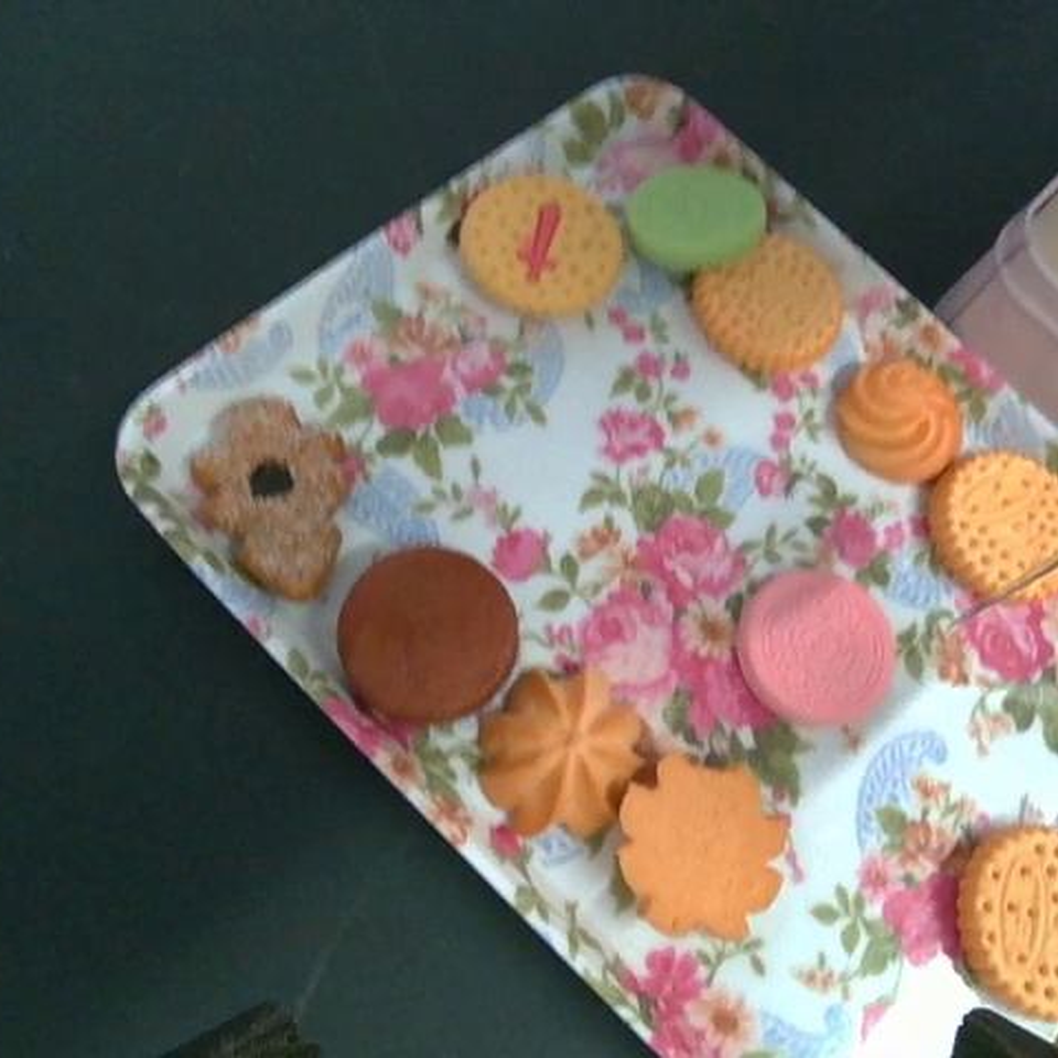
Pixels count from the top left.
Operator: If one arm comes in from the left edge of the photo and another from the right, which arm is nearer to the pink cookie at (816, 651), right or left?
Robot: right
Operator: If you cropped rows off the bottom of the photo one at a time, which of the pink cookie at (816, 651) or the round golden cookie at (1043, 920) would disappear first?
Robot: the round golden cookie
Operator: Working up from the photo's lower edge, would the round golden cookie at (1043, 920) be met sooner than the pink cookie at (816, 651)?
Robot: yes
Operator: Using column numbers that increase to the right, is the column of the round golden cookie at (1043, 920) the bigger number compared with the pink cookie at (816, 651)?
Robot: yes
